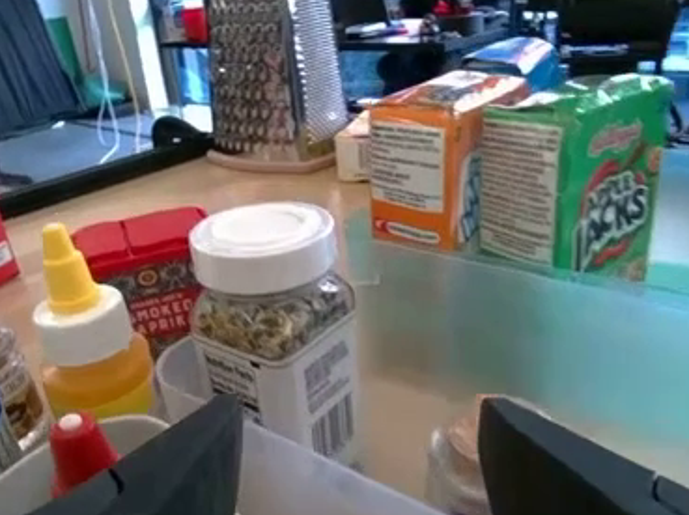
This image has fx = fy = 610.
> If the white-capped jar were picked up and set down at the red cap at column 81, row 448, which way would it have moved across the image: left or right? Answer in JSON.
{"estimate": "left"}
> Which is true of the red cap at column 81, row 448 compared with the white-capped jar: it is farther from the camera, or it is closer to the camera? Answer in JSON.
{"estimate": "closer"}
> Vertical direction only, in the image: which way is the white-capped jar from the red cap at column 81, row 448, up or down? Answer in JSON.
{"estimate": "up"}
